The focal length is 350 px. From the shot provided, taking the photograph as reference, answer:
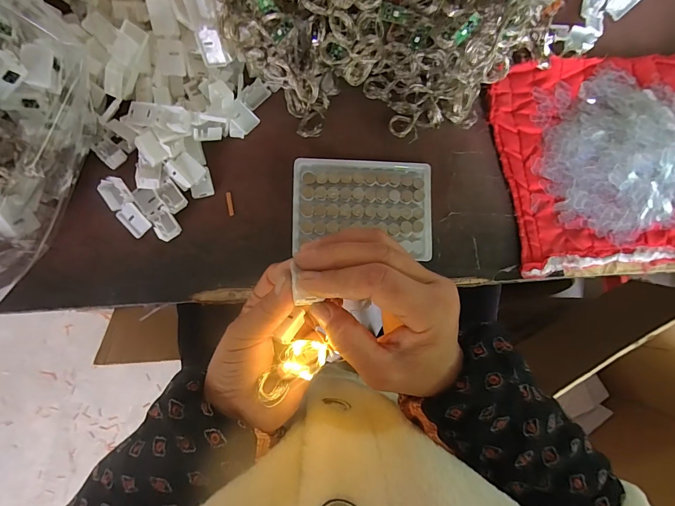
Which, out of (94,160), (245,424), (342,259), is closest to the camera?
(342,259)

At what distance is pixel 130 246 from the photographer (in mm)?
308

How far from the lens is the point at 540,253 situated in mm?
338

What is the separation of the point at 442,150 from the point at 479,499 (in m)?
0.28

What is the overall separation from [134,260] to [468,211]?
0.31 meters

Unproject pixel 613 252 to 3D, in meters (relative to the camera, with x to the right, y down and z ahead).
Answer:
(0.272, -0.001, 0.344)

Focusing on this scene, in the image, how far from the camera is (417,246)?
332 mm

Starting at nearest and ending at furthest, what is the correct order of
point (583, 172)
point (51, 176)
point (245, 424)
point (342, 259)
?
point (342, 259) < point (245, 424) < point (51, 176) < point (583, 172)

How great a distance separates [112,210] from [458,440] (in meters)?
0.33

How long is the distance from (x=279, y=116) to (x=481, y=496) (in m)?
0.33

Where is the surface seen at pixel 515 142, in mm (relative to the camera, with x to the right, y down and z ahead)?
(177, -110, 347)

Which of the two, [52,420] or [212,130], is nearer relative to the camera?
[212,130]

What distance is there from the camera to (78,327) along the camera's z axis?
948mm

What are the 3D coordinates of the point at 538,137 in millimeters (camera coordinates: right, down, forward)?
(200, -115, 349)

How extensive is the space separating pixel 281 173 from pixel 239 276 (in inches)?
4.09

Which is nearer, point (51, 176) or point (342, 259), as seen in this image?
point (342, 259)

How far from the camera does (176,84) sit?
308 mm

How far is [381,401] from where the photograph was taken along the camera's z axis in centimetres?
29.2

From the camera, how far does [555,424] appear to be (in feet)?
0.81

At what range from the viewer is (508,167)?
0.35 meters

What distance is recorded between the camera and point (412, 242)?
33.3 centimetres

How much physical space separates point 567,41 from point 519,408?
37.1 cm

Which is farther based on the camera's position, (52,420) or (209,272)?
(52,420)
